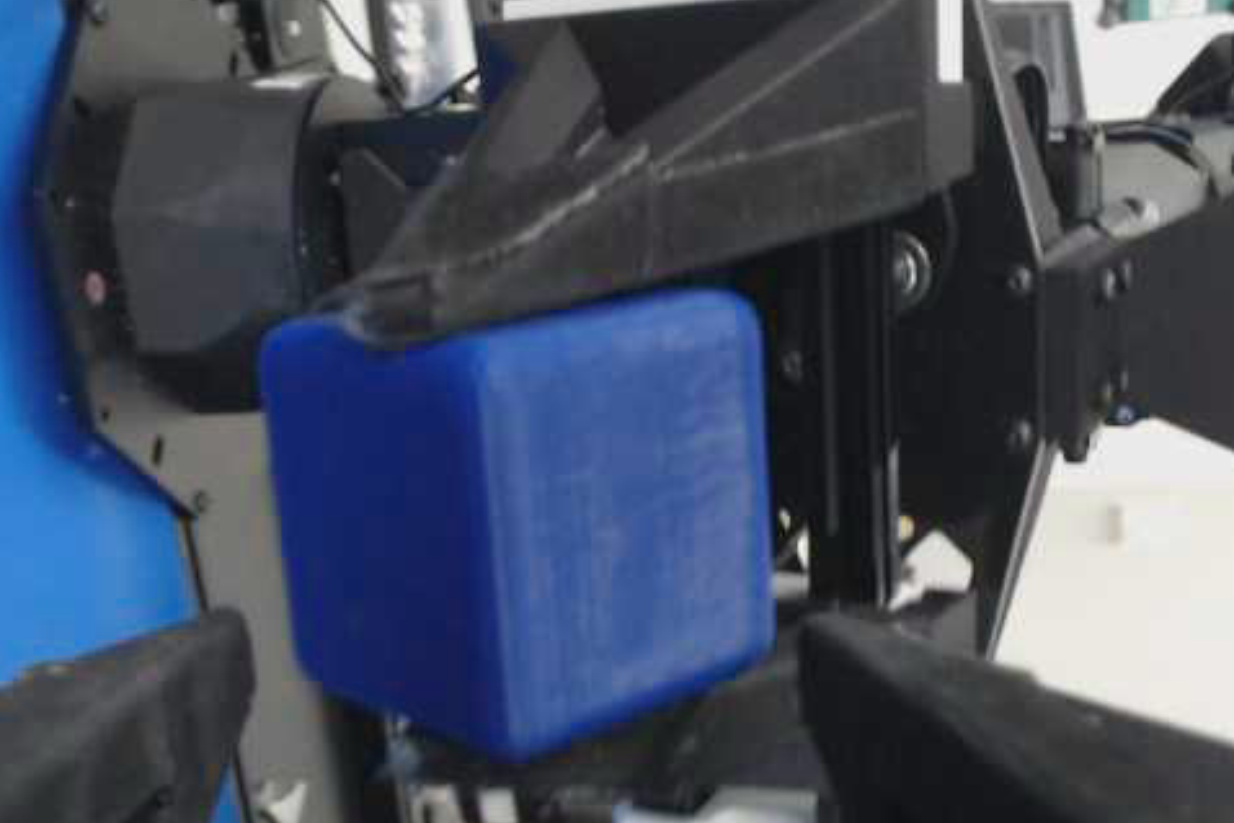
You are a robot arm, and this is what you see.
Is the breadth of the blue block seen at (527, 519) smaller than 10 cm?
yes

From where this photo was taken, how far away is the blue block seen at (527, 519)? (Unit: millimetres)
143

